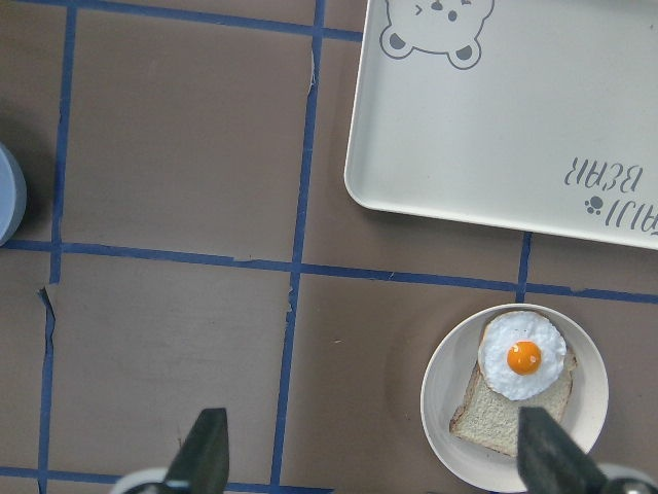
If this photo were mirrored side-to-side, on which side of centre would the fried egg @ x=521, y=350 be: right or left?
left
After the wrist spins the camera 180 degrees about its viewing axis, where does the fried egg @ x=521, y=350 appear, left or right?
left
